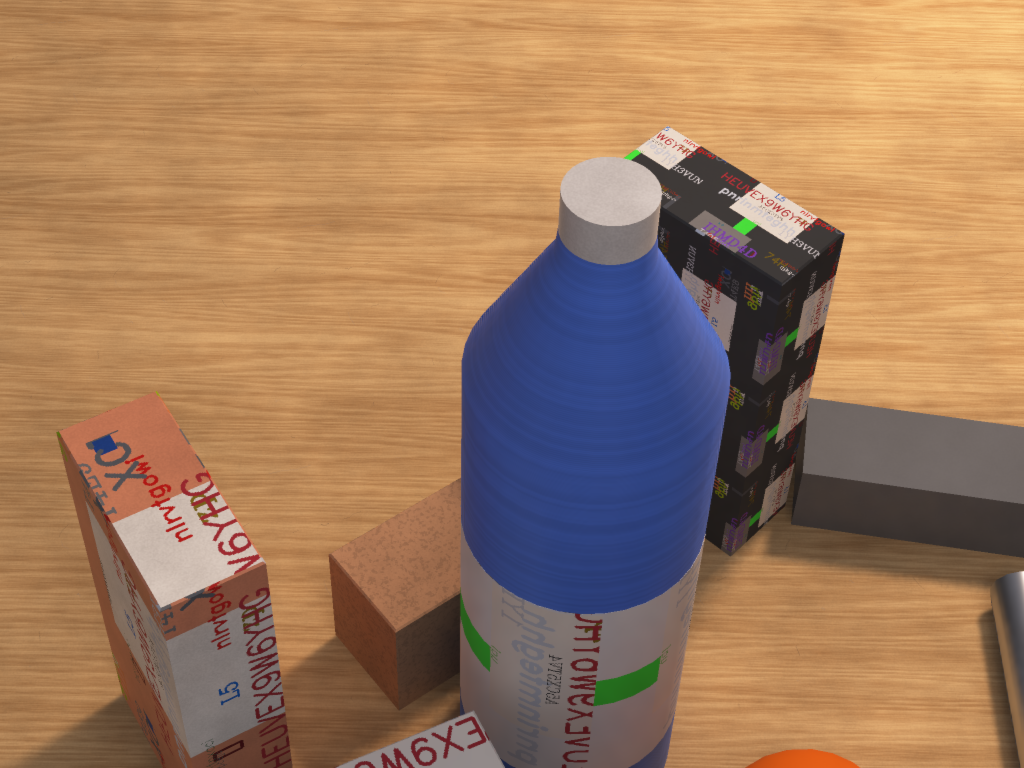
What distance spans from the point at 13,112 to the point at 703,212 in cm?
47.0

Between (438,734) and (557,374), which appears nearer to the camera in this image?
(557,374)

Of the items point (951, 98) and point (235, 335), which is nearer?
point (235, 335)

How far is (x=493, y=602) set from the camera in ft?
2.15

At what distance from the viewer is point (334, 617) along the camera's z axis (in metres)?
0.80

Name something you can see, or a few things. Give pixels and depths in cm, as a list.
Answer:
- box (177, 592): 61.4 cm

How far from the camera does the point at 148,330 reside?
92.8 centimetres

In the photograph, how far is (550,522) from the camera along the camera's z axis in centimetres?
60.1

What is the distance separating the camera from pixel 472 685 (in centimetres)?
71.4

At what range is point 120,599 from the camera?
2.234 ft

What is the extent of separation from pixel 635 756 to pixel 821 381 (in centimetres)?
26.4

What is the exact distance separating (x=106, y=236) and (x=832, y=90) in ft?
1.37

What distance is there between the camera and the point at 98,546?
677mm

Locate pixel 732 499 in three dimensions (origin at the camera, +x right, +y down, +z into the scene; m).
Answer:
(0.097, 0.051, 0.817)

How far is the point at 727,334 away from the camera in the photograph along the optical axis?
2.469ft

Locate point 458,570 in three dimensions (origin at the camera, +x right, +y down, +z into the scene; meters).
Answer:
(-0.022, 0.077, 0.762)

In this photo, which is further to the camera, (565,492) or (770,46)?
(770,46)

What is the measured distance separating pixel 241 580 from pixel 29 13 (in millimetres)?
583
